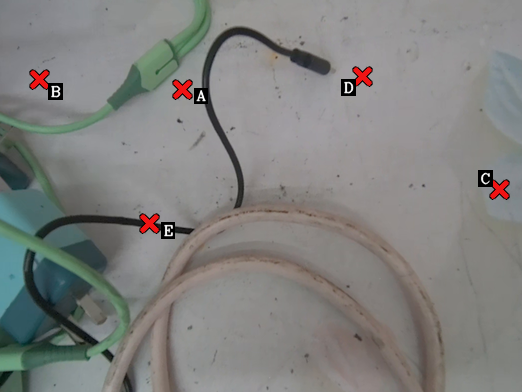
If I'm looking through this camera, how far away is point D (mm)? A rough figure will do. About 183 mm
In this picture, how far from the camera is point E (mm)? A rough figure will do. About 162 mm
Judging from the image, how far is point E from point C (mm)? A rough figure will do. About 169 mm
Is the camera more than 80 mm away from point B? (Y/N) Y
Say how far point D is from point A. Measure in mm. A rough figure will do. About 95 mm
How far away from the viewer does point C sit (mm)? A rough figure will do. About 165 mm
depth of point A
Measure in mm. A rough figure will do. About 183 mm
